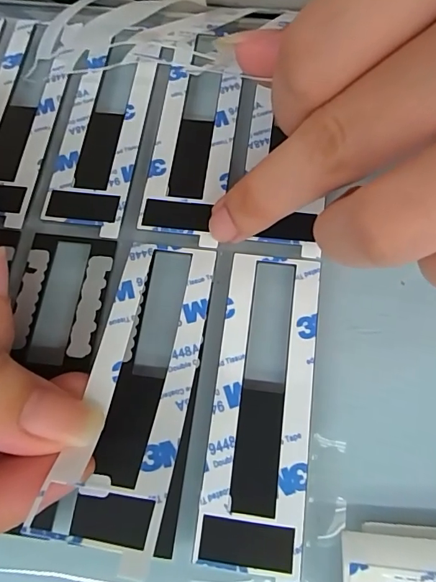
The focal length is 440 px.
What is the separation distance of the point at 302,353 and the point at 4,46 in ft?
0.54

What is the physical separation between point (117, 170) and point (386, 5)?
0.10m

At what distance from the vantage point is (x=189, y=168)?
15.4cm

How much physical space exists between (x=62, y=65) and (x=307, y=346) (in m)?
0.14

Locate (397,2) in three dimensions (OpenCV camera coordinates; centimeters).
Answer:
(3.2, -5.1, 7.9)

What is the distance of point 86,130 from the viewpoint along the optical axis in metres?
0.16

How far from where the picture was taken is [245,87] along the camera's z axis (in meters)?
0.16

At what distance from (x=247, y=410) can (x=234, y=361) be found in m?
0.01

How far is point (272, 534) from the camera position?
4.46 inches

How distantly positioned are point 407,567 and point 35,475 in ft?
0.30

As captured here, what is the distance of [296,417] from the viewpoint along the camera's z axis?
0.12m

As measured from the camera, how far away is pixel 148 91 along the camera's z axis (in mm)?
166

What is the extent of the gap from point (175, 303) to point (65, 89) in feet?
0.30

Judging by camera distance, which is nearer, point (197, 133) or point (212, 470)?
point (212, 470)

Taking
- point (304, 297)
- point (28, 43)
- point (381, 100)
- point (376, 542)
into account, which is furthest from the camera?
point (28, 43)

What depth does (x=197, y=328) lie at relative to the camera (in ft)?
0.43

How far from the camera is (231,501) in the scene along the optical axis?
11.6 centimetres

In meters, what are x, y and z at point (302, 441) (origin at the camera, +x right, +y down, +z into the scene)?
(0.023, 0.041, 0.120)

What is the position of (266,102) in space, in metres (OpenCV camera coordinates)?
(0.017, -0.067, 0.160)

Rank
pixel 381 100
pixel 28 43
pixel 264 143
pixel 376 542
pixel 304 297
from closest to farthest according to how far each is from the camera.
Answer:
pixel 381 100 < pixel 376 542 < pixel 304 297 < pixel 264 143 < pixel 28 43

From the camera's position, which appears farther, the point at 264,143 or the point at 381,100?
the point at 264,143

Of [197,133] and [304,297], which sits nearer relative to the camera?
[304,297]

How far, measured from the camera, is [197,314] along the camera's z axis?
0.435 feet
